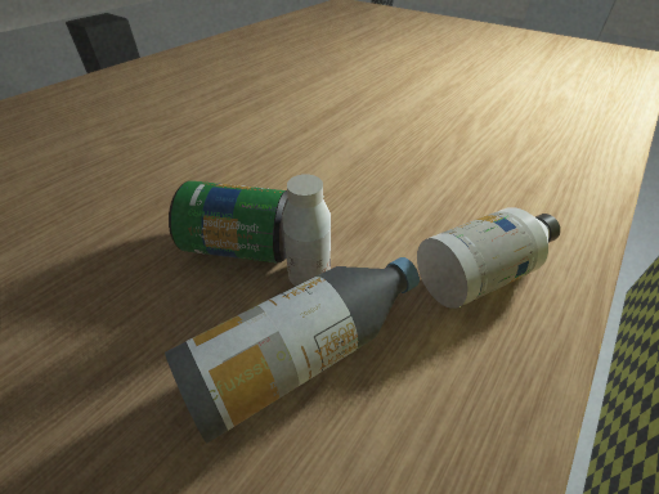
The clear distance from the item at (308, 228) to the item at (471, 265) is 84 millimeters.
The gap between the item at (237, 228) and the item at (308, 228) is 5 millimeters.
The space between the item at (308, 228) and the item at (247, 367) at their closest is 19 millimeters.
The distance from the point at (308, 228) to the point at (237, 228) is 76 millimeters.
